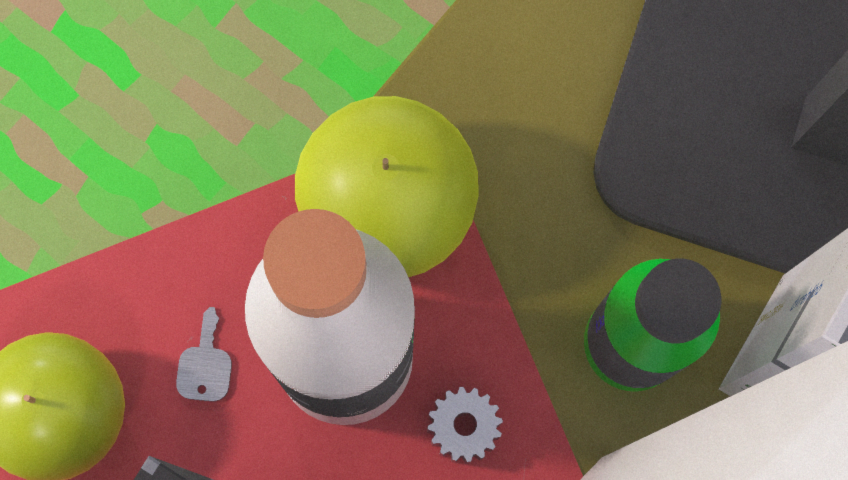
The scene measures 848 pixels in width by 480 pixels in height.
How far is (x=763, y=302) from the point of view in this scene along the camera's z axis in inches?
26.74

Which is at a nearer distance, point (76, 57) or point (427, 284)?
point (427, 284)

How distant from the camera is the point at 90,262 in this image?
0.68 m

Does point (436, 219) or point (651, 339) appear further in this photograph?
point (436, 219)

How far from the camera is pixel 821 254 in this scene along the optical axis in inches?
23.92

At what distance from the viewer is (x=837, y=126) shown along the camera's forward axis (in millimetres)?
639

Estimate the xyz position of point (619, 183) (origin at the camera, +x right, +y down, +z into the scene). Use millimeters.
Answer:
(88, -25, 679)

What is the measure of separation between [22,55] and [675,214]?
2.753 feet

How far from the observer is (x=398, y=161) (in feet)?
2.02

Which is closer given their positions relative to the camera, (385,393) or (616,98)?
(385,393)

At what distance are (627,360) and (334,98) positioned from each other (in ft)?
2.58

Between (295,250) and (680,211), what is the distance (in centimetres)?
27.8

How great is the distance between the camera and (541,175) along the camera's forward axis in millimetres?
690

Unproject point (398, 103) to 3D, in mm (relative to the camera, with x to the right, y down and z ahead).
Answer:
(-11, -57, 632)

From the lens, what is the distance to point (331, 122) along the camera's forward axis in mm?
632

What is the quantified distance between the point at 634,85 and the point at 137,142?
738 mm

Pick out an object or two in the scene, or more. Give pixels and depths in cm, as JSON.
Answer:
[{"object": "gear", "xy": [472, 411], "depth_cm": 64.9}]

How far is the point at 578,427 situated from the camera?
66.7cm
